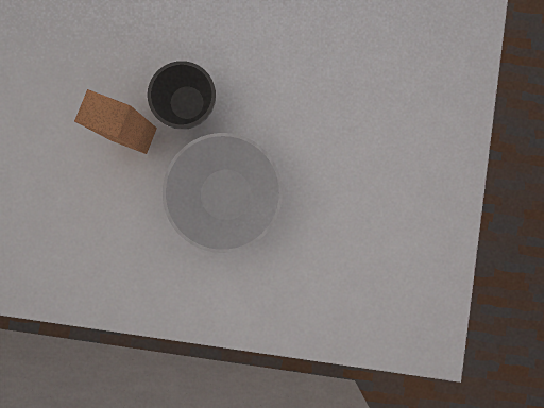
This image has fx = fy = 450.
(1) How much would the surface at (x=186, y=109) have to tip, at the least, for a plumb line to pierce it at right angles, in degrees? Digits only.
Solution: 0
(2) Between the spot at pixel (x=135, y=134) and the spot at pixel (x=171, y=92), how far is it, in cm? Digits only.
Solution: 8.9
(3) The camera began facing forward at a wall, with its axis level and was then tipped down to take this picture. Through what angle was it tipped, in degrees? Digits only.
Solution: 87
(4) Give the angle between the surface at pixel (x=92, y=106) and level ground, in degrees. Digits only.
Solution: 0
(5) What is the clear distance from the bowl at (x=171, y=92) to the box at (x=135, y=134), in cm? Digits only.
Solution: 0.9
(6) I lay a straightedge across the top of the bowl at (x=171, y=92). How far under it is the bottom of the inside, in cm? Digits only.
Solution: 3.6
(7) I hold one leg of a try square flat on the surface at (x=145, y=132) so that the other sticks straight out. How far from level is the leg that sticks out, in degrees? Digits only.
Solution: 0
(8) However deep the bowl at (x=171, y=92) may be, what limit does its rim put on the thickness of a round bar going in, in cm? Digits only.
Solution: 7.3
